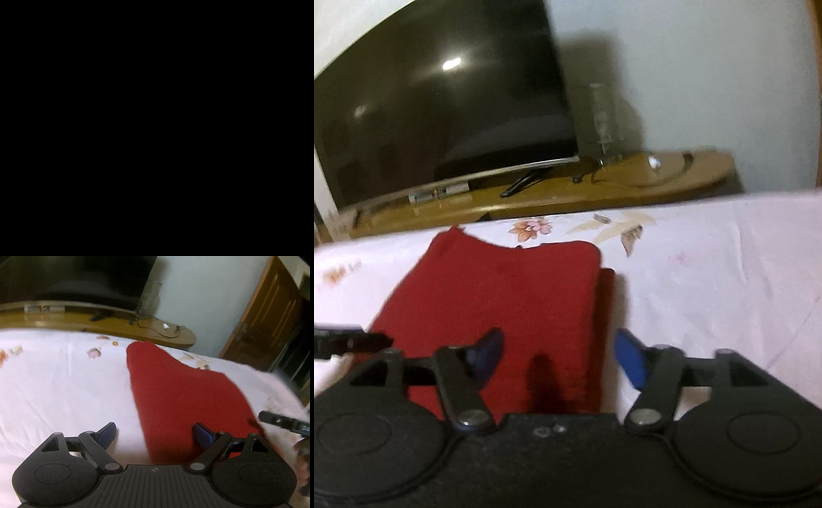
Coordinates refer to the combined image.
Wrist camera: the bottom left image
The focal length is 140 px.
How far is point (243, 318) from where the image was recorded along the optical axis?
105.7 centimetres

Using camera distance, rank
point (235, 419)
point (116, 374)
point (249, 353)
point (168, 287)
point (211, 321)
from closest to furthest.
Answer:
point (235, 419), point (116, 374), point (168, 287), point (211, 321), point (249, 353)

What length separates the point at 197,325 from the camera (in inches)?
45.67

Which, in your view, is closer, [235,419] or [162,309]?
[235,419]

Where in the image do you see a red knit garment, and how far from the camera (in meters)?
[184,395], 0.193 meters

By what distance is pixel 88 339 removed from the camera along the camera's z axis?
305 millimetres

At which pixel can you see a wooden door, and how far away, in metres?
[267,320], 1.045 metres

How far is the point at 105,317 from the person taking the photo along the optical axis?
688 mm

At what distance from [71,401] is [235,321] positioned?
1.527 meters

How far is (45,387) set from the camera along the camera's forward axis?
0.557 ft

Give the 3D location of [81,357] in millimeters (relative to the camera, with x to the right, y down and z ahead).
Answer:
(-141, -60, 250)

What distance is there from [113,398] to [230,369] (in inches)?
17.96

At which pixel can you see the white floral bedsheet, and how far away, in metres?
[58,388], 0.180 metres

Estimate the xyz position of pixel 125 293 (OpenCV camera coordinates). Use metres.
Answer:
(-0.155, -0.495, 0.624)

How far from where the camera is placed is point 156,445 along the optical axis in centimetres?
14.2

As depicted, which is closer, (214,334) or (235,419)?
(235,419)

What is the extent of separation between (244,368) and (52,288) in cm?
105.9

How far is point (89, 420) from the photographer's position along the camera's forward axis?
0.166 m

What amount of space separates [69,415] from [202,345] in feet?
4.504

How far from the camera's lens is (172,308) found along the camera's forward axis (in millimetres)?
1006
